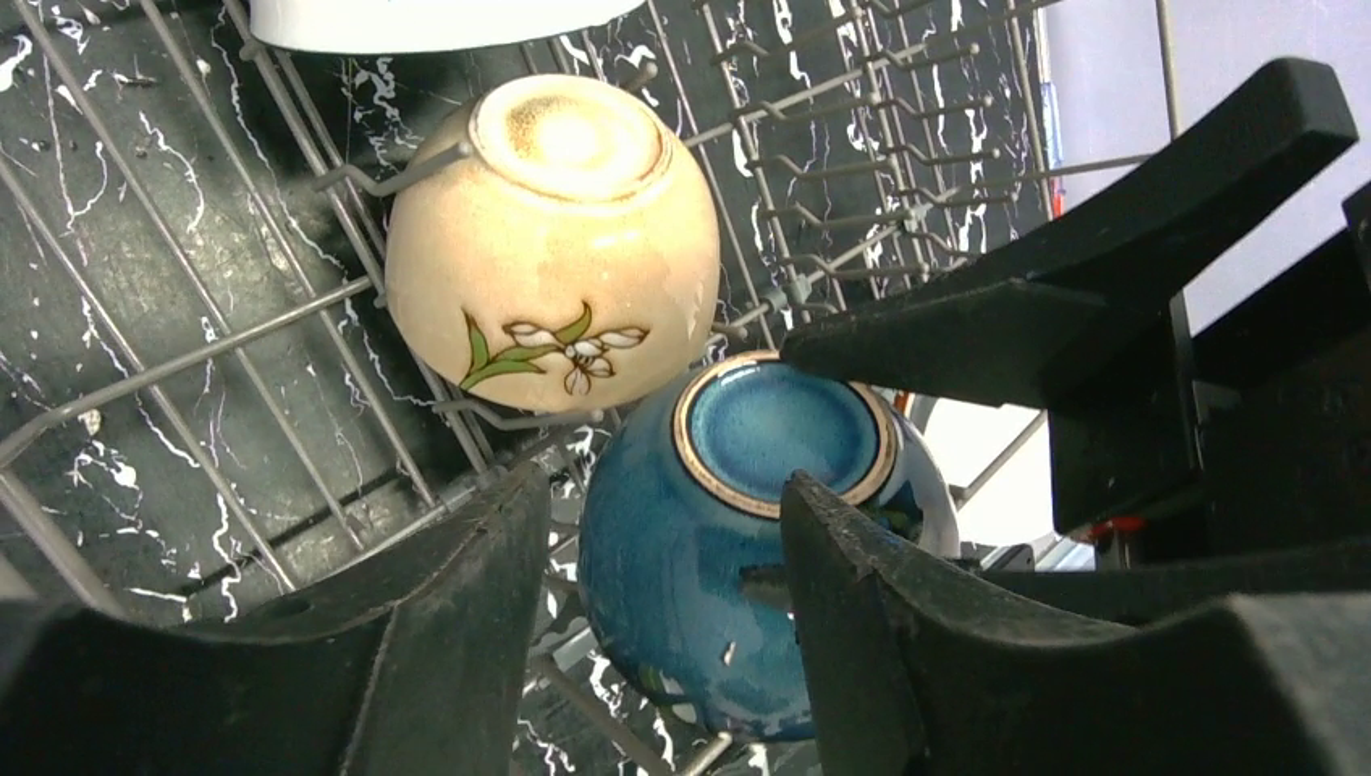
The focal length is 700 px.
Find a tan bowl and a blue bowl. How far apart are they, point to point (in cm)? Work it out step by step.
Tan bowl: at (555, 238), depth ≈ 18.5 cm
Blue bowl: at (749, 421), depth ≈ 19.2 cm
Difference across the image ≈ 7.1 cm
Depth difference = 19.2 − 18.5 = 0.7 cm
Distance = √(difference across the image² + depth difference²) = √(7.1² + 0.7²) = 7.1 cm
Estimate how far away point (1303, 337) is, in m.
0.137
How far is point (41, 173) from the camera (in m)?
0.221
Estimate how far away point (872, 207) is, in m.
0.460
